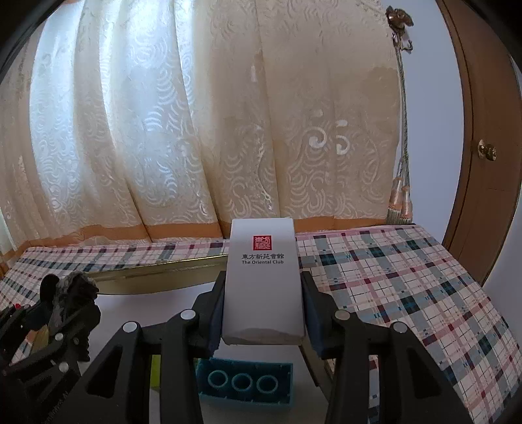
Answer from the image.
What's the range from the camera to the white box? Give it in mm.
I'd say 103 millimeters.

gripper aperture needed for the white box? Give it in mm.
About 40 millimeters across.

